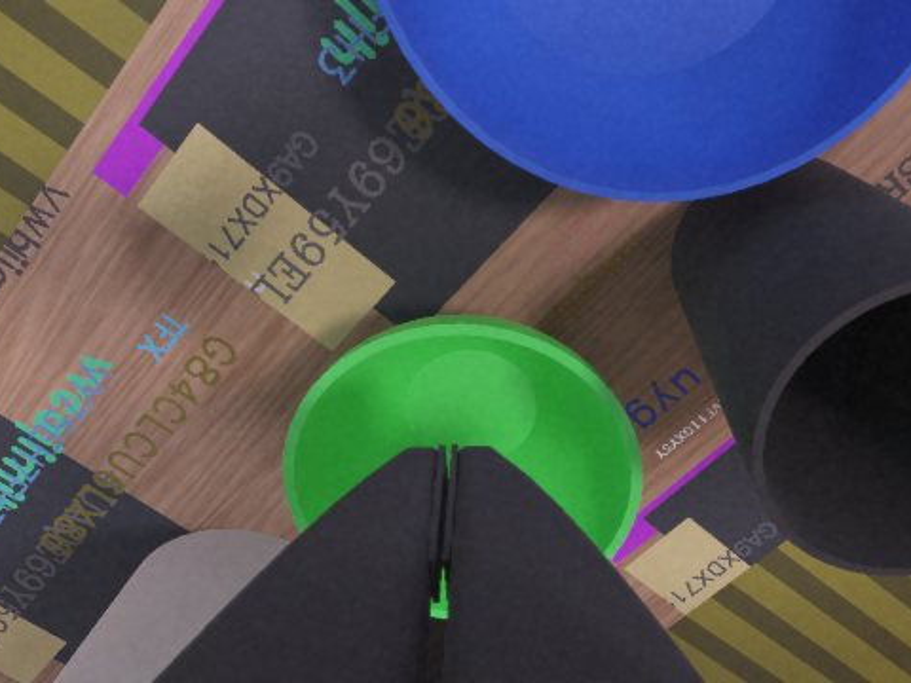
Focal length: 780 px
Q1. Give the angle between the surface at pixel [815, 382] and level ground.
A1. 88°.

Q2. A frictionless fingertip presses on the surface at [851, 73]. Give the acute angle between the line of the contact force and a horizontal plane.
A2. 14°.

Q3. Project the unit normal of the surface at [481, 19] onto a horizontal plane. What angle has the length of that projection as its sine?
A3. 46°.

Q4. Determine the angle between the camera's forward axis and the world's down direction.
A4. 26°.

